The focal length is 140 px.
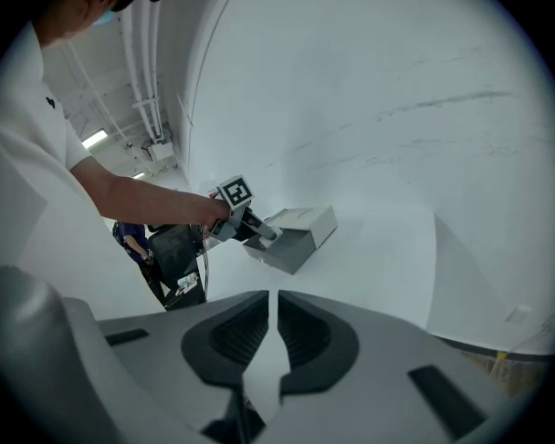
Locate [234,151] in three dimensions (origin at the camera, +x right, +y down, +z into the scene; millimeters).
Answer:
(-299, -490, 876)

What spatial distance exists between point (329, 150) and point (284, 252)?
1.273ft

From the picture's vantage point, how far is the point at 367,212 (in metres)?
0.41

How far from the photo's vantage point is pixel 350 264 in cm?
25.7

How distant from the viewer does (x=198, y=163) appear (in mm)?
1662

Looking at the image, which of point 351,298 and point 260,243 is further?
point 260,243

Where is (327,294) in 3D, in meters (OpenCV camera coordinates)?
(0.088, 0.127, 0.221)

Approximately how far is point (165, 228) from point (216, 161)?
74.1 cm

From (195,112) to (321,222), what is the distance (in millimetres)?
1504

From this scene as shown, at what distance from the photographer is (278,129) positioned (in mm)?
532

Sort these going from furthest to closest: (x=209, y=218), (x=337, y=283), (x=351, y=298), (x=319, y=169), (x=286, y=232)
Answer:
(x=319, y=169), (x=286, y=232), (x=209, y=218), (x=337, y=283), (x=351, y=298)

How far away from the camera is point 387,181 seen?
13.82 inches

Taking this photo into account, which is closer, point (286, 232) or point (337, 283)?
point (337, 283)

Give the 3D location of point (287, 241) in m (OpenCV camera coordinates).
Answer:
(0.025, 0.046, 0.325)

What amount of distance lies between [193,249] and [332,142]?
1.13m

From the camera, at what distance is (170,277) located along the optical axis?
0.94m

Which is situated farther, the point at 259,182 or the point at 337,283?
the point at 259,182

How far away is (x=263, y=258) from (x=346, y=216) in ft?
0.99

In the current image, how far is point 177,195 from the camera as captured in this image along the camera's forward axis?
264 mm

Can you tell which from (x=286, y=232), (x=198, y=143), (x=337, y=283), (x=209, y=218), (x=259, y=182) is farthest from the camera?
(x=198, y=143)

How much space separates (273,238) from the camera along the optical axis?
1.169 feet

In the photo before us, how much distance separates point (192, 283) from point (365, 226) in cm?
117.2

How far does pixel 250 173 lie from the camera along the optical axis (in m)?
0.86
